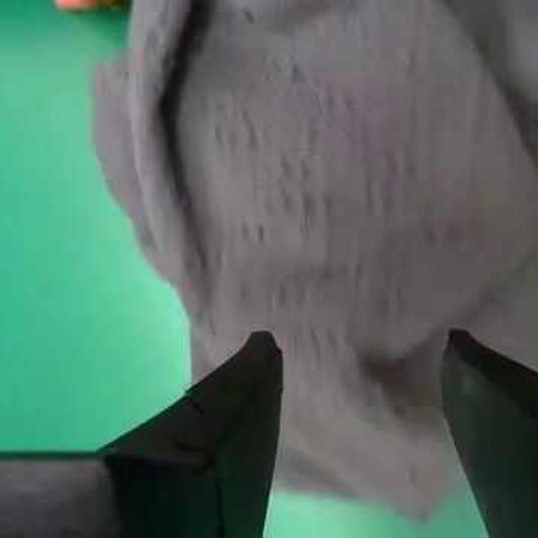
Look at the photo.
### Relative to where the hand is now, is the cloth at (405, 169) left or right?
From what I can see, right.

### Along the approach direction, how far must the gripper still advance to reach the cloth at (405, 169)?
Approx. 2 in.

